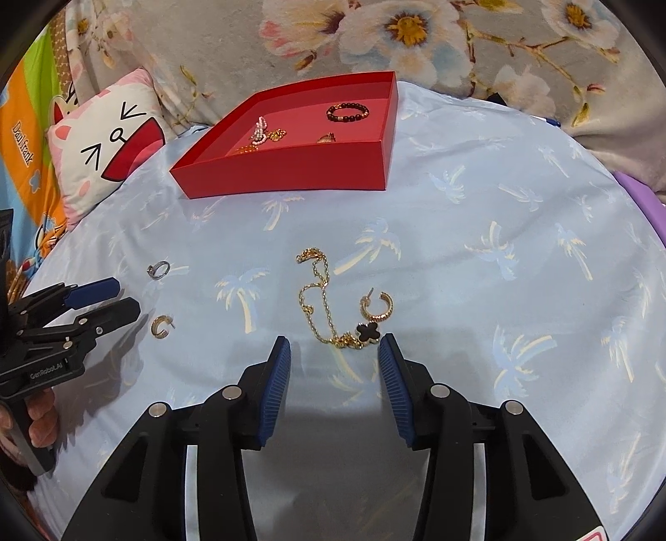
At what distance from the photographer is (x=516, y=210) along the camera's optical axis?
0.18m

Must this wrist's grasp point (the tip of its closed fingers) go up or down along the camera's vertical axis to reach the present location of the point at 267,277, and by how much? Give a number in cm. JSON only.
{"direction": "up", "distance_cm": 3.8}

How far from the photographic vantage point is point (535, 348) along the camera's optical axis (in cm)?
10.7

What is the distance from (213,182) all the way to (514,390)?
306mm

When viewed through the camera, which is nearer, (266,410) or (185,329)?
(266,410)

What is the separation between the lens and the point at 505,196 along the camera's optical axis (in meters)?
0.19

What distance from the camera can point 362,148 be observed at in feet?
0.58

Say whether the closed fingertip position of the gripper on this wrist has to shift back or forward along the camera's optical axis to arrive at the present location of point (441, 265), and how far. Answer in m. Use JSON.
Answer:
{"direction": "forward", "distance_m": 0.023}

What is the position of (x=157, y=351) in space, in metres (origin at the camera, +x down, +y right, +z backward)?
(0.049, -0.121, -0.141)

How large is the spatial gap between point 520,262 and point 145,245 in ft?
1.14

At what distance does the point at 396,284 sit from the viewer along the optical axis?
0.15 metres

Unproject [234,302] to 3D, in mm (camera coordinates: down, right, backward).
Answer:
(15, -66, -159)

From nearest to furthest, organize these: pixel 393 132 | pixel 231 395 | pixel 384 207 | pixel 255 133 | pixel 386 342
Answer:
pixel 231 395
pixel 386 342
pixel 384 207
pixel 393 132
pixel 255 133

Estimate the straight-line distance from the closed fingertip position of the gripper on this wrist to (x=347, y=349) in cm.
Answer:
0.6

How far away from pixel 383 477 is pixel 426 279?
0.362 feet

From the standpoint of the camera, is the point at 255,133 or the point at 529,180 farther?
the point at 255,133

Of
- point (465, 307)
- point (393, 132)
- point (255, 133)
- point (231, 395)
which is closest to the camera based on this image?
point (231, 395)

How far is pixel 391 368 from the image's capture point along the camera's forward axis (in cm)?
9.8

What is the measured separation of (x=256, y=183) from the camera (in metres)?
0.23

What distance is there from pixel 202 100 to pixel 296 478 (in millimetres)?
700

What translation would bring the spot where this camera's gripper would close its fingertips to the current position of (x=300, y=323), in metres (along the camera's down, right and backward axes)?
(-0.012, -0.020, -0.013)

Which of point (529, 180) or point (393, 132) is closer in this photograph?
point (529, 180)

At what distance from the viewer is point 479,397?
0.327 ft

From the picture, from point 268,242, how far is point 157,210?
213mm

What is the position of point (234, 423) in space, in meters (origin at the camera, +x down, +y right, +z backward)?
(0.044, -0.030, -0.065)

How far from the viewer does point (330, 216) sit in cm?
19.9

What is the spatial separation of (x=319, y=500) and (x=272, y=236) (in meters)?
0.18
